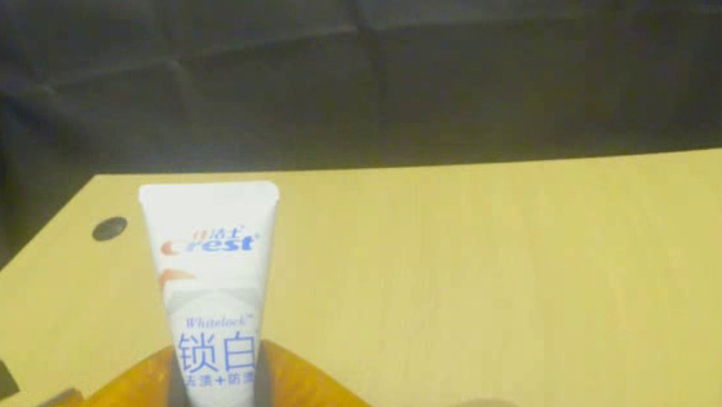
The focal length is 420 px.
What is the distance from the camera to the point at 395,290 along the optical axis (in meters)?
0.389

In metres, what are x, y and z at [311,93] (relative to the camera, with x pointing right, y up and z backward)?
(-0.067, 0.183, -0.593)

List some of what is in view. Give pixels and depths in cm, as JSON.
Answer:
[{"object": "white toothpaste", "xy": [209, 335], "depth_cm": 11.3}]

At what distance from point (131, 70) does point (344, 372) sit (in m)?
0.605

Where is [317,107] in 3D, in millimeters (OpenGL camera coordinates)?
(-62, 161, -606)

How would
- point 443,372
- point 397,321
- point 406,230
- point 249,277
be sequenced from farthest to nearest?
point 406,230
point 397,321
point 443,372
point 249,277

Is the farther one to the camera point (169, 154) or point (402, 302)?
point (169, 154)

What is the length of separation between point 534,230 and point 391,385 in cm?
24.0

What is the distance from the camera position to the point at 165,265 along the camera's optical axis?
106 millimetres

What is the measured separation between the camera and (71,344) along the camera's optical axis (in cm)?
32.3

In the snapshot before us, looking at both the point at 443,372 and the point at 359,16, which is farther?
the point at 359,16

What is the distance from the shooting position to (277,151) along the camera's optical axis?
66.0 cm

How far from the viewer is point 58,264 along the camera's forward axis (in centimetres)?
42.5

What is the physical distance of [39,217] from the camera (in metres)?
0.785

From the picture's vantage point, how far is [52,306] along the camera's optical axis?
36.4cm

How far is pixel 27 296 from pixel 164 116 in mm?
408

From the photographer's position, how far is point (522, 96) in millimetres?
551

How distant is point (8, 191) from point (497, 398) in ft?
3.339
